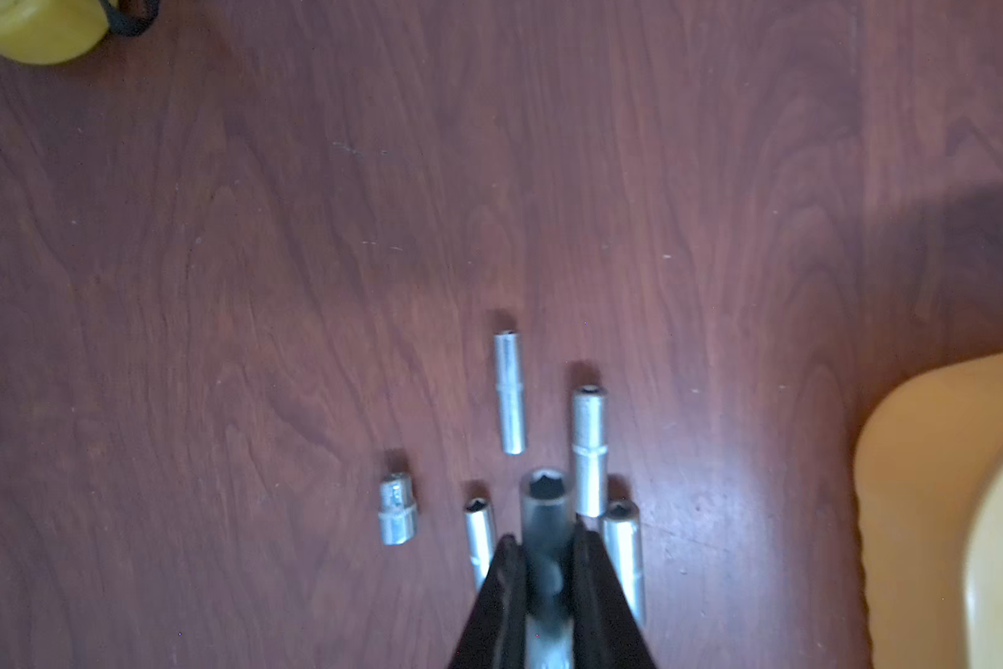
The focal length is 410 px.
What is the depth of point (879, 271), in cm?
17.6
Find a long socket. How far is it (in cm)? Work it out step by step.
Position in the image: (509, 382)
Edge pixels: (506, 331), (513, 454)
Size in pixels = sqrt((513 - 506)^2 + (454 - 331)^2) = 123 px
Physical size ≈ 4.9 cm
Distance from the camera = focal length * physical size / size in pixels = 410 * 4.9 / 123 = 16.3 cm
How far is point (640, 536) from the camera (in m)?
0.178
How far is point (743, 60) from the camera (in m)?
0.169
